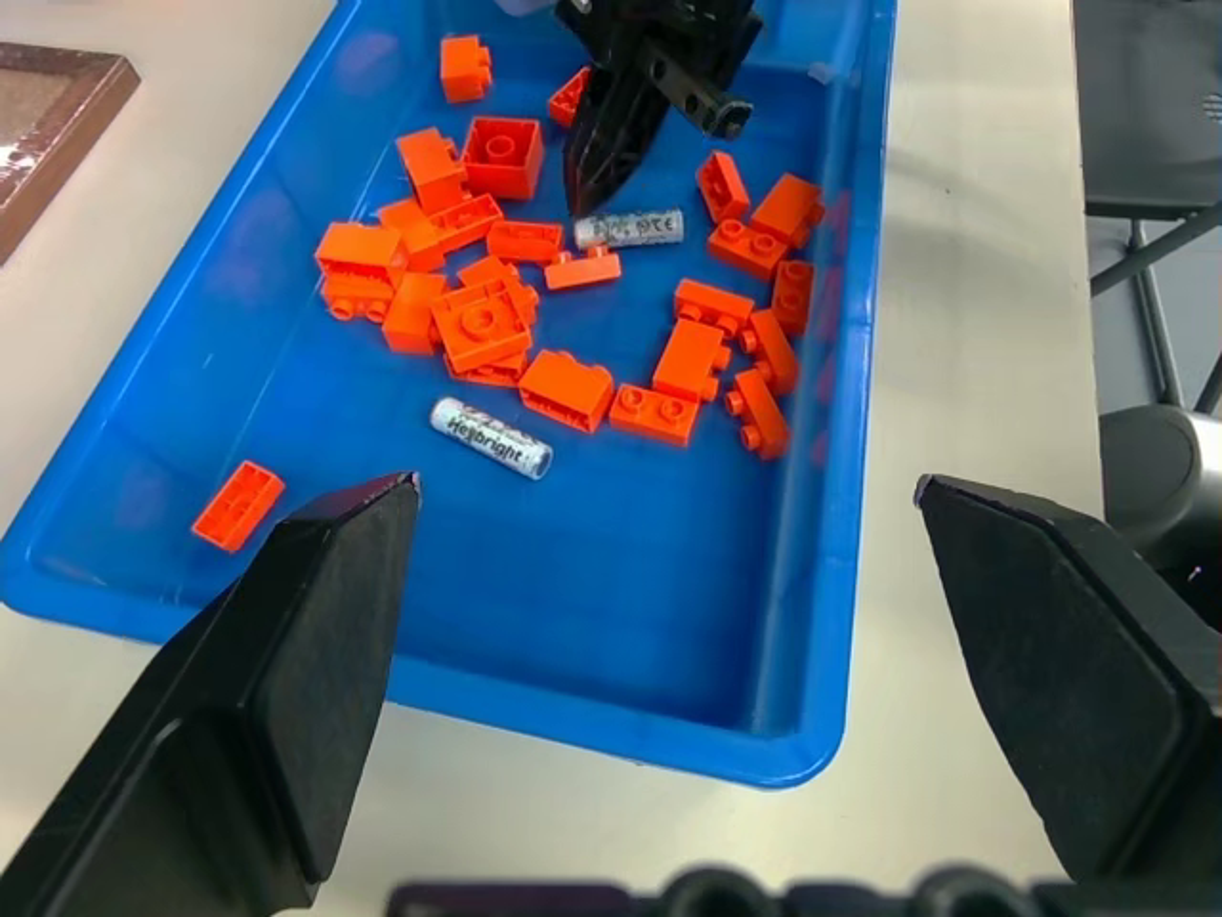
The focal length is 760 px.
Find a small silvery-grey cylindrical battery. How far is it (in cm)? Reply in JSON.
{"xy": [451, 419], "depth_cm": 26.5}
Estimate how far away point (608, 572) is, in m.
0.250
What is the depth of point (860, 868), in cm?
21.1
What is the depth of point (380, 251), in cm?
28.2
